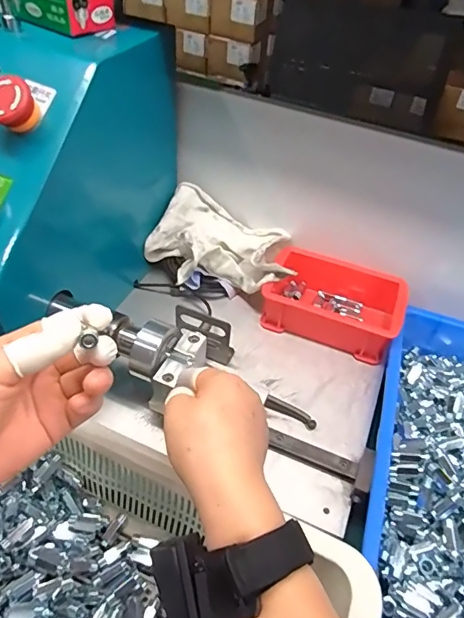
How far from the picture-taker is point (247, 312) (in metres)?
0.550

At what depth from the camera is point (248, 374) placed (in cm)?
48.3

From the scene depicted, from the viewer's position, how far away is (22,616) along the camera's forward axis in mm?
331

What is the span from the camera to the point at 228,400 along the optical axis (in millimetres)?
296

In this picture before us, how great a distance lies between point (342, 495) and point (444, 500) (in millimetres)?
81

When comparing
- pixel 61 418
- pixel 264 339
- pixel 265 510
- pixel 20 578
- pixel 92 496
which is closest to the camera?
pixel 265 510

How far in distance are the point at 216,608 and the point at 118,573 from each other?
0.151m

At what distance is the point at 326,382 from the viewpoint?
48.3 centimetres

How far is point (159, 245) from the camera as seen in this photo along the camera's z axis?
0.552 m

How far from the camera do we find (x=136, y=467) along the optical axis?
0.351 m

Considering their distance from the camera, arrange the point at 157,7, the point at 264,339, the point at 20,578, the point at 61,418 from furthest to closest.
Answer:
the point at 157,7, the point at 264,339, the point at 20,578, the point at 61,418

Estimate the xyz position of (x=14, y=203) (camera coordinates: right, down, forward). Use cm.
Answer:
(-16.8, -8.1, 36.2)

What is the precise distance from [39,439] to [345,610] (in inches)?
8.66

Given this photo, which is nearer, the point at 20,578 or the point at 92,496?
the point at 20,578

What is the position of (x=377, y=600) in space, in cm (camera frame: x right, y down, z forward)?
(9.3, 18.6, 29.3)

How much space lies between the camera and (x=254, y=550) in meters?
0.237

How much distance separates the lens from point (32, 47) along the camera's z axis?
40.9cm

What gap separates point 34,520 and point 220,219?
0.379m

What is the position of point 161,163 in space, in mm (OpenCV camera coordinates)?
(-83, -172, 552)

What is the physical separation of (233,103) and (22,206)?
0.249 metres

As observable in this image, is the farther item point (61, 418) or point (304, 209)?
point (304, 209)

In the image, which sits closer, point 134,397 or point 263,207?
point 134,397

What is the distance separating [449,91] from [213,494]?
2.420 meters
